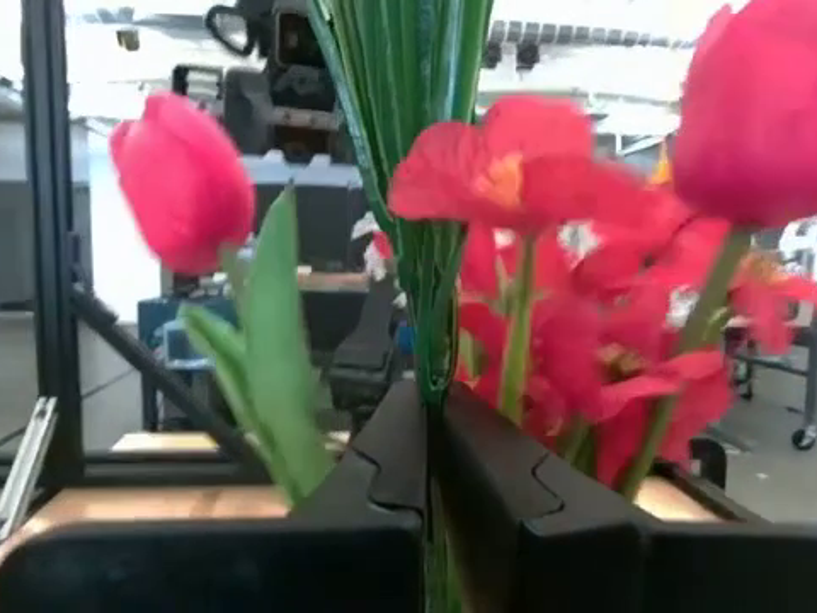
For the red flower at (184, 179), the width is 2.8 centimetres.
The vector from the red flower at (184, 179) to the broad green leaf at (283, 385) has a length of 5.3 centimetres.
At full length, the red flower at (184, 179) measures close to 4.2 centimetres.
